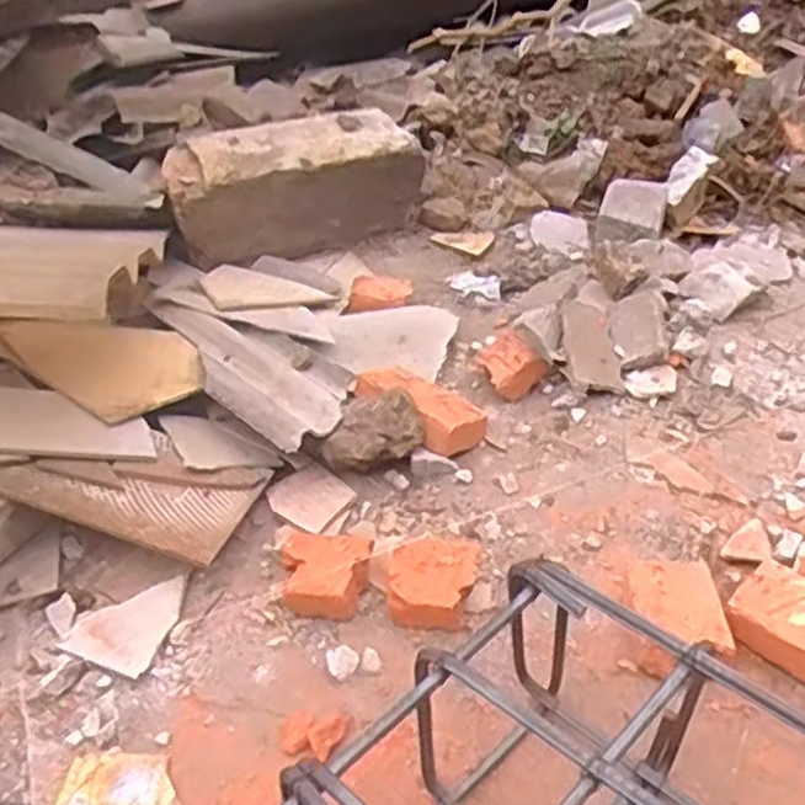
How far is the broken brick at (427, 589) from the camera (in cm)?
84.3
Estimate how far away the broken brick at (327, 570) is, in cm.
86.3
